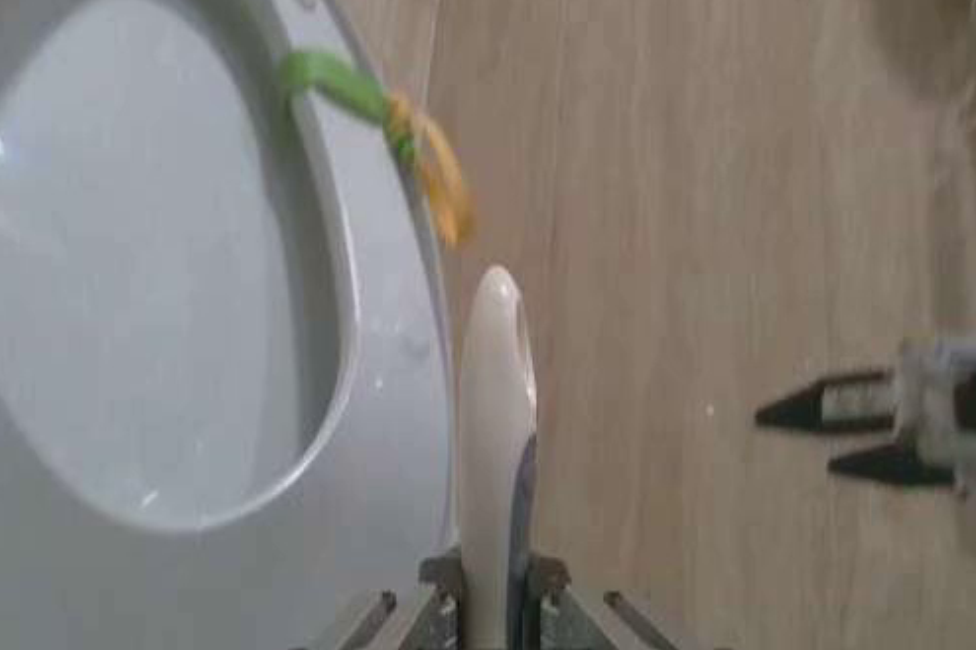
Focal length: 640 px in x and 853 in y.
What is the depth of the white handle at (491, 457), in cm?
17.9
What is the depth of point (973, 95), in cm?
55.3
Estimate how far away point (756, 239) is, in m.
0.637
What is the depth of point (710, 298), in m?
0.651
